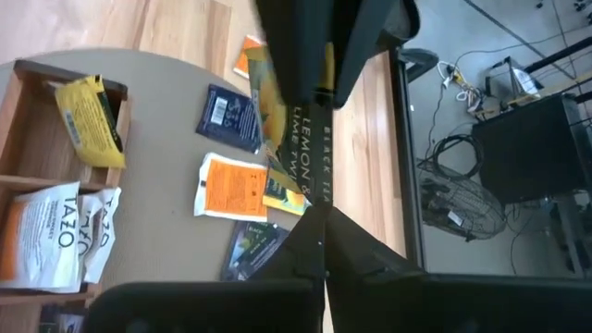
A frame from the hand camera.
Where along the depth axis is the yellow packet at (x=90, y=117), counting from the camera? (Unit: metres)
=> 0.216 m
Which of the two, the spot at (x=391, y=260) or the spot at (x=397, y=207), is further from the camera?
=> The spot at (x=397, y=207)
Now find how far the spot at (x=397, y=207) is from the spot at (x=453, y=131). (Unit: metres)
=> 1.999 m
how far away is the spot at (x=34, y=77) from the camera in this shot
(Unit: metres)
=> 0.216 m
